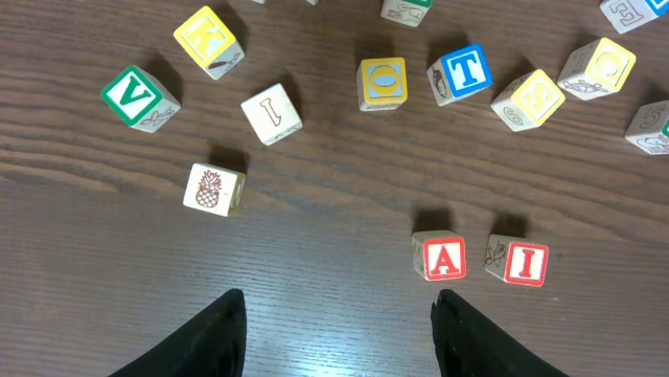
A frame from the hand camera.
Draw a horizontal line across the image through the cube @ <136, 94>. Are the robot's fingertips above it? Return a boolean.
false
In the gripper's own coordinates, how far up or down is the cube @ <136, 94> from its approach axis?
31 millimeters up
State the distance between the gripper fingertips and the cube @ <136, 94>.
202 millimeters
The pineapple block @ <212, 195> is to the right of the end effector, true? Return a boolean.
false
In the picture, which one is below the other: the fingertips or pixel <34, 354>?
pixel <34, 354>
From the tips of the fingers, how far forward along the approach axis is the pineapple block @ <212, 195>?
129 millimeters
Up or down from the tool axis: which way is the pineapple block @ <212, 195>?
down
